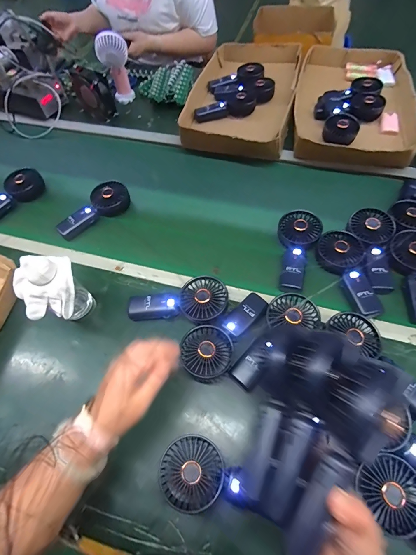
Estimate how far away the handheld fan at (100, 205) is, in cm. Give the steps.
Edges: (56, 227), (128, 190)
Real size ≈ 18.9 cm
Size in pixels = sqrt((128 - 56)^2 + (227 - 190)^2) = 81 px
Focal length ≈ 300 px
Depth = focal length * real size / size in pixels = 300 * 18.9 / 81 = 70.0 cm
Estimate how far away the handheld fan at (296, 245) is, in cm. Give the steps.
Edges: (301, 210), (295, 291)
Real size ≈ 16.5 cm
Size in pixels = sqrt((301 - 295)^2 + (291 - 210)^2) = 81 px
Depth = focal length * real size / size in pixels = 300 * 16.5 / 81 = 61.1 cm
